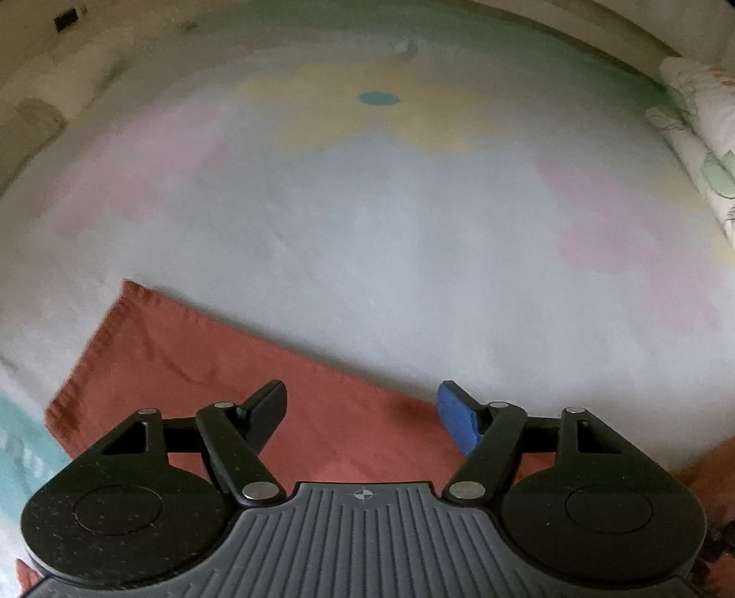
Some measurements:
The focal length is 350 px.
3D distance between the pant leg located at 217,358 and the surface at 244,292: 4.4cm
the surface at 371,316 to the surface at 173,290 straight line: 12.9cm
depth to the surface at 546,186: 27.1cm
the pant leg located at 217,358 z distance from camera: 18.4cm
the surface at 416,394 to the surface at 632,453 straight line: 12.8cm
the surface at 416,394 depth estimate: 18.2cm
closer: the surface at 128,114 or the surface at 244,292: The surface at 244,292
closer one (the surface at 371,316, the surface at 632,453): The surface at 632,453
